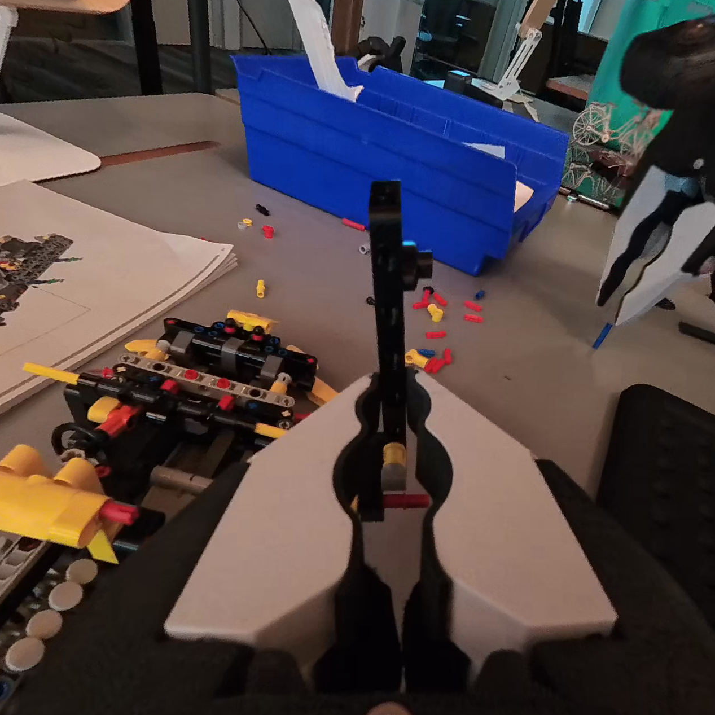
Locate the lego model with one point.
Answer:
(186,390)

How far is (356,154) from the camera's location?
43.5cm

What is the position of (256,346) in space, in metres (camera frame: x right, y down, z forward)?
(-0.054, -0.003, 0.259)

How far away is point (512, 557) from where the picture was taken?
0.068 metres

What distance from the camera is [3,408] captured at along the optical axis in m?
0.230

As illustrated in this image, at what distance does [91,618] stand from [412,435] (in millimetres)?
200

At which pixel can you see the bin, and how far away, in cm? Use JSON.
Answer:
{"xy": [385, 156], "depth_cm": 41.9}

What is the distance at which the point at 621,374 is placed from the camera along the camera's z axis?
1.126 feet

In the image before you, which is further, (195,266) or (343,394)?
(195,266)

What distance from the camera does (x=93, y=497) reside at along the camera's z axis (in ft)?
0.423

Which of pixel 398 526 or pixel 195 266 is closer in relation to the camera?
pixel 398 526

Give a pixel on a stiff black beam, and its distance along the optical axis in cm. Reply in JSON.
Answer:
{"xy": [387, 296], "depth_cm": 12.5}

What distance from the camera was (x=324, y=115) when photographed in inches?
17.00

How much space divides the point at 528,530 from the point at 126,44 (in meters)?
4.978

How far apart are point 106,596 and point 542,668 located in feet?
0.208

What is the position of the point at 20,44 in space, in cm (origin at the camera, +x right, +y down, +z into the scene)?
(-208.7, -191.4, 338.1)

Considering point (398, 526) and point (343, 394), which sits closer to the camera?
point (343, 394)

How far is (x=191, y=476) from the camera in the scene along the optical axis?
18.5 cm

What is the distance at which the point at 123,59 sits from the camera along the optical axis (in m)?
3.691

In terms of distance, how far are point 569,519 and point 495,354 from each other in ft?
0.891

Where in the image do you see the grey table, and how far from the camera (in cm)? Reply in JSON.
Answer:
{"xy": [532, 390], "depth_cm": 30.9}
